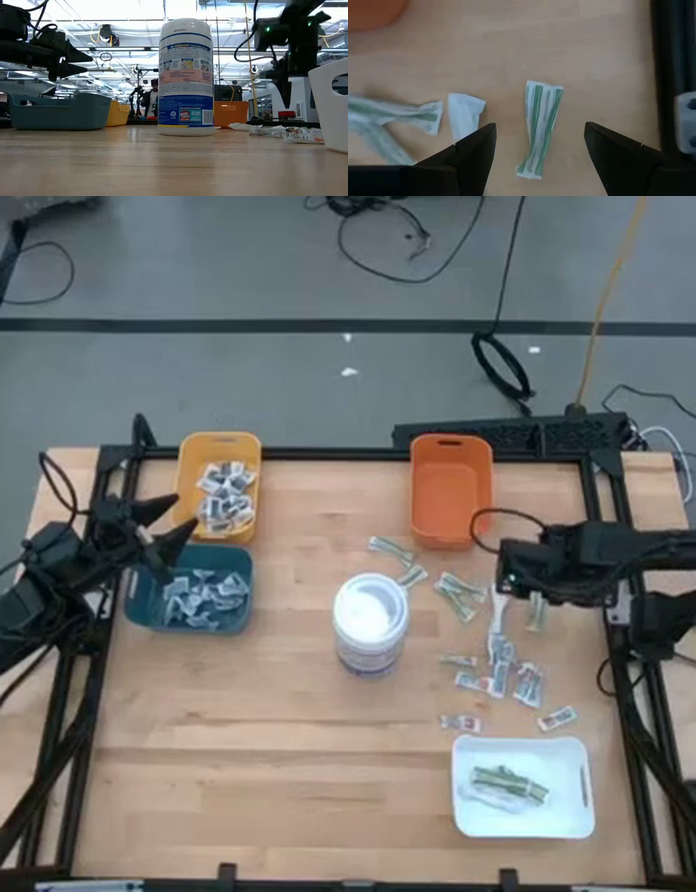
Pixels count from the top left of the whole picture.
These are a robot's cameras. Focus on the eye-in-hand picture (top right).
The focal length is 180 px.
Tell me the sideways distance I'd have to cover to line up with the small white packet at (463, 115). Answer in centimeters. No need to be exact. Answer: Seen from the wrist camera, the small white packet at (463, 115) is offset from the fingertips by 7 centimeters to the left.
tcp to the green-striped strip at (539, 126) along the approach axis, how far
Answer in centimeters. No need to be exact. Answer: Only counting the approach direction, the green-striped strip at (539, 126) is forward of the fingertip plane by 5 centimeters.
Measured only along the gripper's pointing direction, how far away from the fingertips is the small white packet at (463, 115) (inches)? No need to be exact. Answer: To be level with the small white packet at (463, 115), the gripper must still advance 2 inches.
